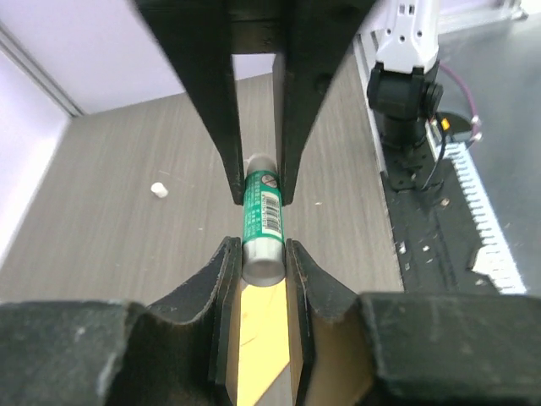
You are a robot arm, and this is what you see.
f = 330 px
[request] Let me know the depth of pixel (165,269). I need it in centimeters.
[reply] 51.6 cm
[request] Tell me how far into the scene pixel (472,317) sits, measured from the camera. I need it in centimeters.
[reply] 3.3 cm
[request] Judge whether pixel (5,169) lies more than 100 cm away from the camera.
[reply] No
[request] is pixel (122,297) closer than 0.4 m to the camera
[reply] No
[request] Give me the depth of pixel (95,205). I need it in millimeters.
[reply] 641 mm
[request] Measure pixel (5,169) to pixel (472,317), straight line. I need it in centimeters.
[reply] 88.1 cm
